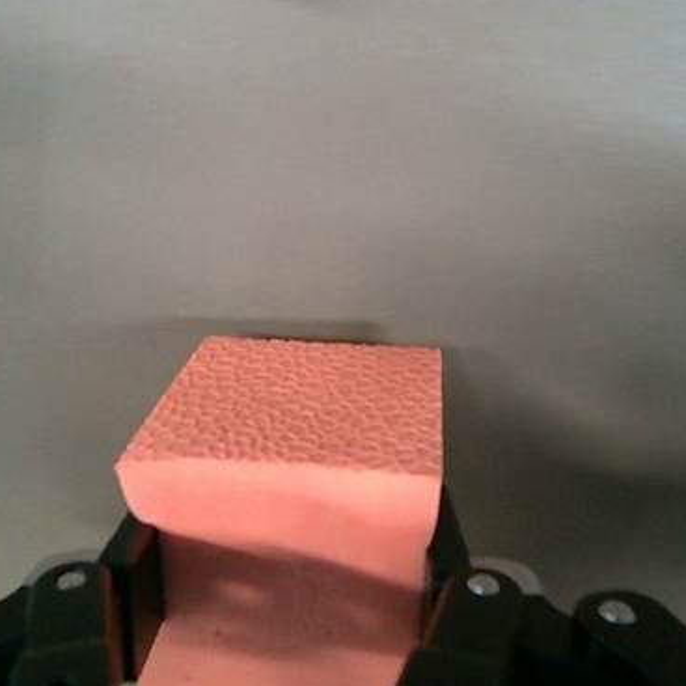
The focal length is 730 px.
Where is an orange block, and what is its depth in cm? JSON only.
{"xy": [284, 466], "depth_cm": 12.6}
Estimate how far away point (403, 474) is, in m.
0.124
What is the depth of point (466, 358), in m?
0.205
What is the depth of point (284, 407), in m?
0.147
